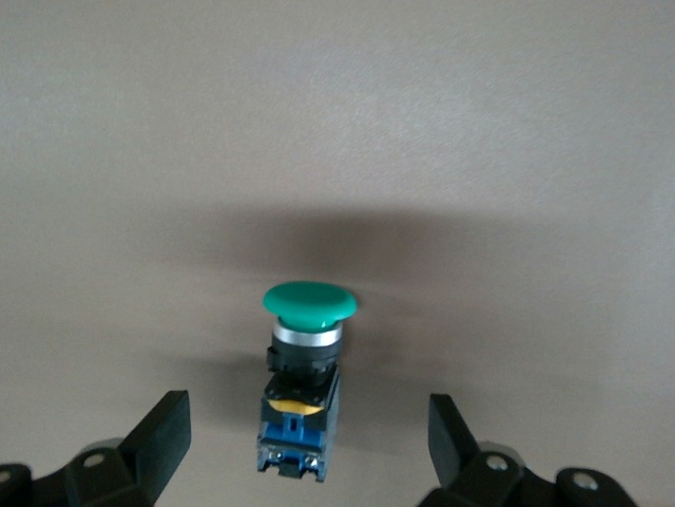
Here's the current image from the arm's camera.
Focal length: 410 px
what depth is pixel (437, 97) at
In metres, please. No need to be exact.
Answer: 0.17 m
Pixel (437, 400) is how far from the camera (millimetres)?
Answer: 139 mm
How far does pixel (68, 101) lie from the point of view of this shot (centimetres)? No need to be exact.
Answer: 19 cm
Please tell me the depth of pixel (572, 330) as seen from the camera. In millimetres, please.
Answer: 180 mm
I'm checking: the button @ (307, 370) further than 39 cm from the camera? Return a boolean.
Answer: false
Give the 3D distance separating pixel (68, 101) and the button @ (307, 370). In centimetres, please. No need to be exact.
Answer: 16 cm
